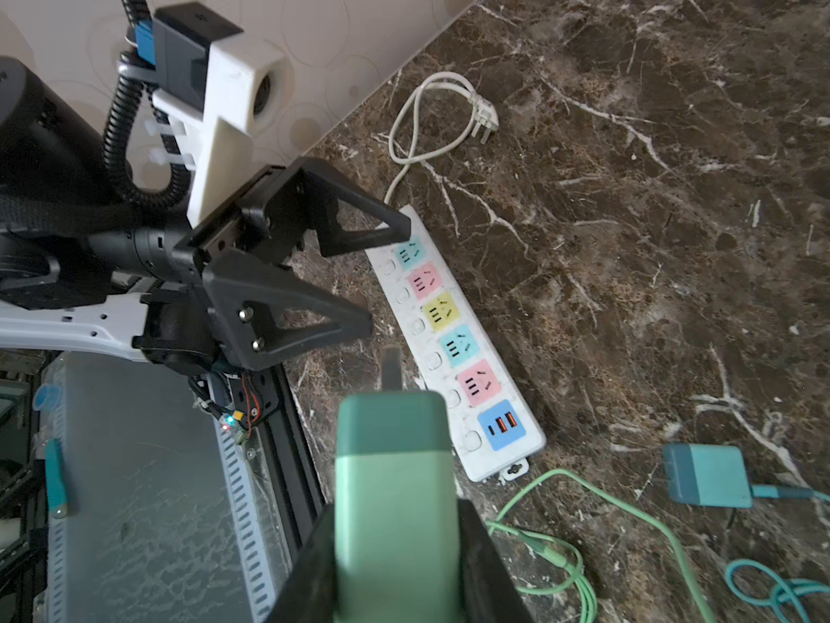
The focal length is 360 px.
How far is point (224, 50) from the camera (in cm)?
14.4
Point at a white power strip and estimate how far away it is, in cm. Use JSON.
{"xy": [496, 434], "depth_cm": 33.3}
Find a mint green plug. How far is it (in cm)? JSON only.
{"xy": [397, 520], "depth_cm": 7.4}
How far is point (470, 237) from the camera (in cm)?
43.7
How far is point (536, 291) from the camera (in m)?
0.386
